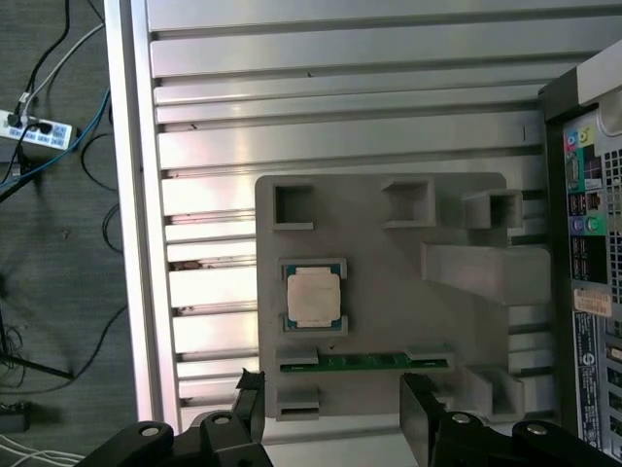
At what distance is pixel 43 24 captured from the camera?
113.3cm

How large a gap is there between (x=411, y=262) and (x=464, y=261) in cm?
9.0

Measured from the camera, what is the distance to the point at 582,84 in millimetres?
277

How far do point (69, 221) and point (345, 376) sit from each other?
1116mm

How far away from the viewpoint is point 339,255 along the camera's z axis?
0.329 metres

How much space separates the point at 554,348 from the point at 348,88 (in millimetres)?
290

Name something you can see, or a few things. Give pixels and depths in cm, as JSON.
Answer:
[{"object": "cpu", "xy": [313, 297], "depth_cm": 31.4}, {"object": "grey holder tray", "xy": [389, 293], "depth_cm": 33.1}, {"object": "narrow green strip", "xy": [364, 363], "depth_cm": 31.7}]

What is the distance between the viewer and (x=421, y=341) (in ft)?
1.091

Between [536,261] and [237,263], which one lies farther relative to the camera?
[237,263]

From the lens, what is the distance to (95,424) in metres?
1.162

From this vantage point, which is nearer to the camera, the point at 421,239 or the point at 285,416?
the point at 285,416

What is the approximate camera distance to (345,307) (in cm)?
33.0

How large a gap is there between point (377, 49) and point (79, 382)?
4.157 feet

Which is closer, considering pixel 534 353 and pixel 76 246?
pixel 534 353

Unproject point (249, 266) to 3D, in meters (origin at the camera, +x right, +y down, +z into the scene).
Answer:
(-0.052, 0.023, 0.334)

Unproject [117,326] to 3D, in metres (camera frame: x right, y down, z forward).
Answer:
(-0.579, 0.262, 1.151)

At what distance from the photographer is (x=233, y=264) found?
33.5cm

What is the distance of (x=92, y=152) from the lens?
1136 mm
